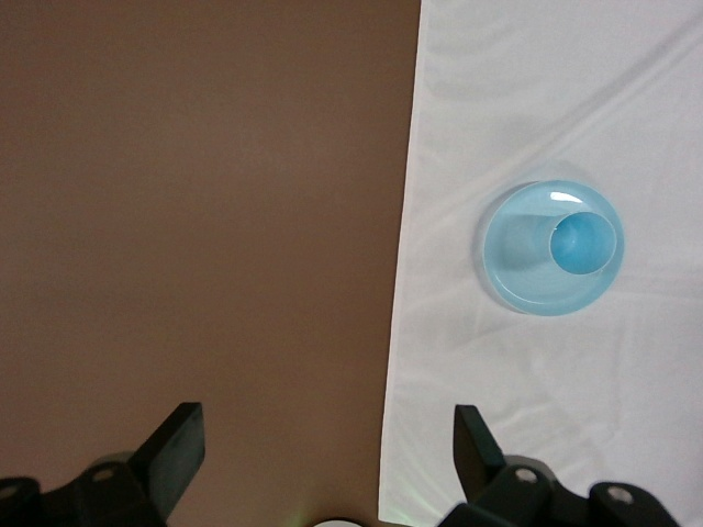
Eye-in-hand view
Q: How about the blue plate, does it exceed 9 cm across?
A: Yes.
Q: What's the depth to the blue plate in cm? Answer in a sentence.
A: The range from the camera to the blue plate is 58.5 cm.
